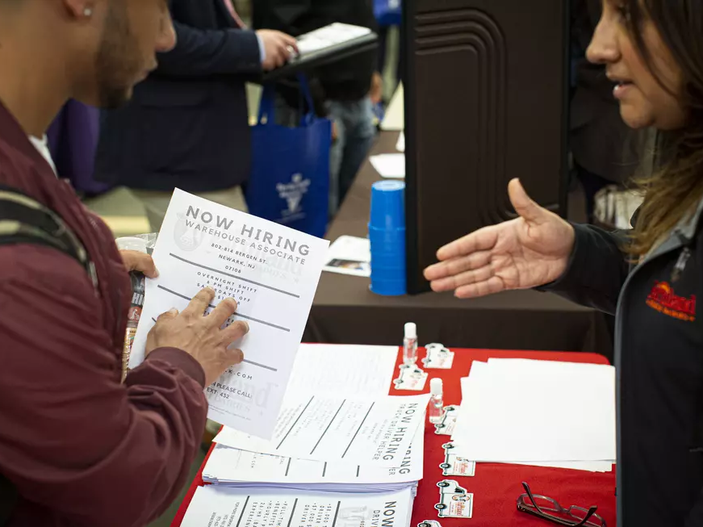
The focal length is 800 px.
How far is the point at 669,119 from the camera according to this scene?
106 centimetres

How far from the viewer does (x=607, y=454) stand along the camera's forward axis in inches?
49.3

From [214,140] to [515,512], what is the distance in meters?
1.47

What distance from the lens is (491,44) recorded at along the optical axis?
178cm

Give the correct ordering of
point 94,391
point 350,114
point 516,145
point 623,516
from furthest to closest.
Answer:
point 350,114, point 516,145, point 623,516, point 94,391

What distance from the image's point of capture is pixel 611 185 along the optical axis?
2442 mm

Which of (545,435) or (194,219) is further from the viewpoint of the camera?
(545,435)

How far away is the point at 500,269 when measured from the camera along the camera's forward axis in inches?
55.1

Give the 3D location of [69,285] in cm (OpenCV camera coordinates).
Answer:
(-24, 2, 68)

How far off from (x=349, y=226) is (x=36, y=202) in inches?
65.9

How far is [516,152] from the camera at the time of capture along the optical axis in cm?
187

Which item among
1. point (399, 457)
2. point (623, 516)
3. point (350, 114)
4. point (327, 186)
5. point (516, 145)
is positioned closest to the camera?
point (623, 516)

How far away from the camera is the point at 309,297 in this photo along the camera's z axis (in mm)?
1044

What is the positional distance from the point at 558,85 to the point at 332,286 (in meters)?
0.70

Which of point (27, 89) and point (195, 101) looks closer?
point (27, 89)

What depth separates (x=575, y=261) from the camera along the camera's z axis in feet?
4.38

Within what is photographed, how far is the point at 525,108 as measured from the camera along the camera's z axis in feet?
6.07

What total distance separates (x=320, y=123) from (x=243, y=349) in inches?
70.4

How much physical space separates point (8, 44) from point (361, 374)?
3.11 feet

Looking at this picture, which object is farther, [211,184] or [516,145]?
[211,184]

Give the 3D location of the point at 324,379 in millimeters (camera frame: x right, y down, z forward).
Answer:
(-50, 216, 1493)

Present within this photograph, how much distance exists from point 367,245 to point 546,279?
2.80 feet

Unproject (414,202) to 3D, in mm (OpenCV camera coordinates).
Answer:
(143, -137, 1821)
